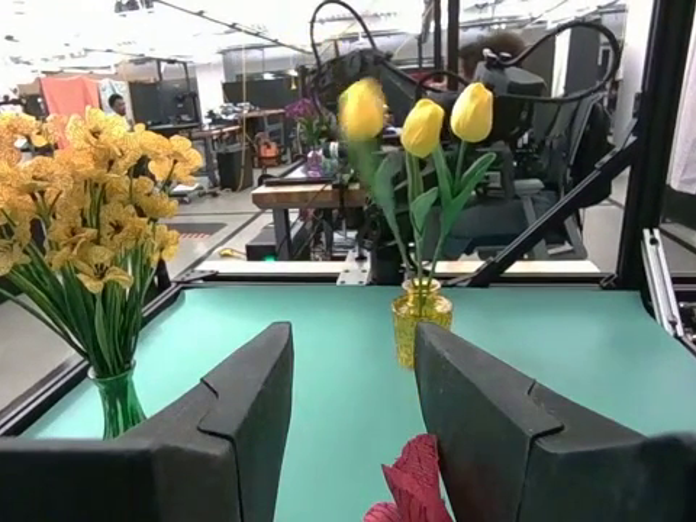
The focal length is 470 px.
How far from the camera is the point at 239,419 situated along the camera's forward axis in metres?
0.06

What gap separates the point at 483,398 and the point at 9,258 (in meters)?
0.30

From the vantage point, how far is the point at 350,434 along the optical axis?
468 millimetres

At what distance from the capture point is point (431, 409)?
3.69 inches

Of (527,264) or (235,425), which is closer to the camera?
(235,425)

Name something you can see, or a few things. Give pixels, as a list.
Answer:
- red petal [412, 480]

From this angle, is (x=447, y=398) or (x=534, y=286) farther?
(x=534, y=286)

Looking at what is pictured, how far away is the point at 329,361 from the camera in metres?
0.60

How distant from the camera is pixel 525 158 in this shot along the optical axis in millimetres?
2209

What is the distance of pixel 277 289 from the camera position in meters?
0.83

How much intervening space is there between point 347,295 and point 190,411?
729mm

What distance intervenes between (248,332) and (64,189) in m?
0.44

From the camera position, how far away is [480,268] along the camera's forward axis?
0.79m

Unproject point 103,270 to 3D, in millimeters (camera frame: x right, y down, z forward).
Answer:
(-150, 6, 278)

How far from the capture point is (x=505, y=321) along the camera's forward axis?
67.7 centimetres

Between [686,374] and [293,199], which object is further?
[293,199]

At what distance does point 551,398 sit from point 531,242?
0.72 meters

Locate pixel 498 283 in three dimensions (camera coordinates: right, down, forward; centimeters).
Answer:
(25.0, 3.8, 80.6)
